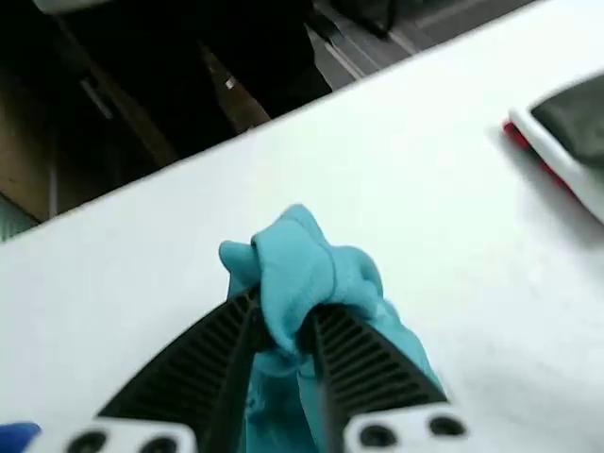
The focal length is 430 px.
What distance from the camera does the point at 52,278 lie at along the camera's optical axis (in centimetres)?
40.5

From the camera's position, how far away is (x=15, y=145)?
1333 mm

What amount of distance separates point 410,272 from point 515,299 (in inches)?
2.91

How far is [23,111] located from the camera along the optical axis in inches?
59.28

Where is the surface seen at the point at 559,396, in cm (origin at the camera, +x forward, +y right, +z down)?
(26.1, 15.8, 10.4)

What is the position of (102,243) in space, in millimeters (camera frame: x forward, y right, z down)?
(415, -193, 17)

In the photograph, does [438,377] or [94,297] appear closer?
[438,377]

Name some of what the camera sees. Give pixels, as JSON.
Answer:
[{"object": "bunched teal shirt", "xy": [306, 264]}]

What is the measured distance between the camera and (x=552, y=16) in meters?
0.463

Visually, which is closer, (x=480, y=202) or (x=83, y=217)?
(x=480, y=202)

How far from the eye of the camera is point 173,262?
0.383 m

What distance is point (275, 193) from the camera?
40.4 centimetres

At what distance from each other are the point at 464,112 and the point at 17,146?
140.9 centimetres

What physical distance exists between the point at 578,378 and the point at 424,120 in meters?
0.255

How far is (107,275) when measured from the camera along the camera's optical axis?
1.287 feet

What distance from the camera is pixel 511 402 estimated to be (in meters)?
0.265

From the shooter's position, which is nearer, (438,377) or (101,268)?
(438,377)

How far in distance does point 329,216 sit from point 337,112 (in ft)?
0.440
